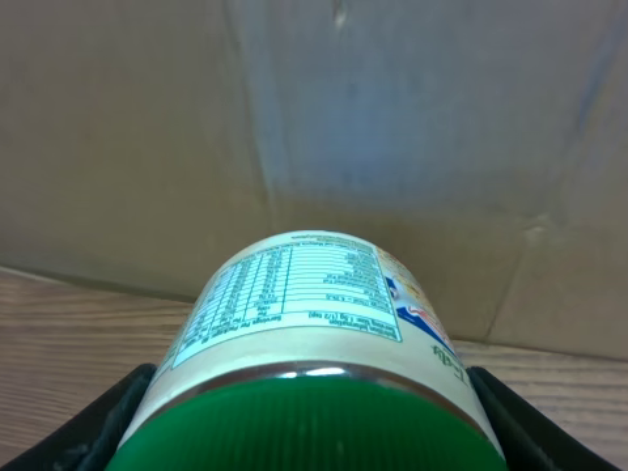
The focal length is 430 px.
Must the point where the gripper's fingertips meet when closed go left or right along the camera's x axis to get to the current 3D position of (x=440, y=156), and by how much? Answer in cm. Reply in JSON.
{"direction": "right", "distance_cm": 5.7}

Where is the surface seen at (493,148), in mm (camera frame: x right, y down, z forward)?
(80, -39, 186)

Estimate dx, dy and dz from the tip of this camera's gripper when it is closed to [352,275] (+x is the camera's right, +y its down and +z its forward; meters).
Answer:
(0.006, -0.026, -0.005)

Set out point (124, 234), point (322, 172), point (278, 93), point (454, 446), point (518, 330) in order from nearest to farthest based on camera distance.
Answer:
1. point (454, 446)
2. point (278, 93)
3. point (322, 172)
4. point (518, 330)
5. point (124, 234)

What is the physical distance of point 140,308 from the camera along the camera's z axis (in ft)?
1.133

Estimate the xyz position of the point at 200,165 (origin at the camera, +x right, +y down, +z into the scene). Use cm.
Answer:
(-6.2, -3.9, 23.5)

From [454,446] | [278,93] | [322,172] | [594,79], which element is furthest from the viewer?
[322,172]

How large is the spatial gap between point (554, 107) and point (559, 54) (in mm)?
22

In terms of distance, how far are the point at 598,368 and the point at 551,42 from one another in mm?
229

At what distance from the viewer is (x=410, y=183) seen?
21.1 cm

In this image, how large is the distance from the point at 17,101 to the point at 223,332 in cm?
22.9

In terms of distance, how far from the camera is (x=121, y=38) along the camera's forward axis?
7.41 inches

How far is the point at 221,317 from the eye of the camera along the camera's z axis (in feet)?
0.272

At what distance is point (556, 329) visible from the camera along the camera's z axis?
270mm

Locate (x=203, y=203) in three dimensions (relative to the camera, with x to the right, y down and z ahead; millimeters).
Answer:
(-67, -19, 258)

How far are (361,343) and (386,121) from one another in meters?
0.138

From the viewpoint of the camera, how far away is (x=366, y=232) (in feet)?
0.802

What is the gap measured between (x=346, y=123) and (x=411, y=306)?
0.124 m

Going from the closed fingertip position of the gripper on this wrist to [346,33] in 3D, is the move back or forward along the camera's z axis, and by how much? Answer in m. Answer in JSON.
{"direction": "forward", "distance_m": 0.069}

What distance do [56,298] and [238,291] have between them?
338mm

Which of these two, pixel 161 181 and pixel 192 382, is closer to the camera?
pixel 192 382

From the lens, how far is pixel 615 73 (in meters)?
0.153

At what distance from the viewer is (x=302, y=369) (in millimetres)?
66

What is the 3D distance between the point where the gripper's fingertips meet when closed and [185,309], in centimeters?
26.8

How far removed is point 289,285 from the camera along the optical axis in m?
0.085

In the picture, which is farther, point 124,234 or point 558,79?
point 124,234

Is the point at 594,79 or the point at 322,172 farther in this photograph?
the point at 322,172
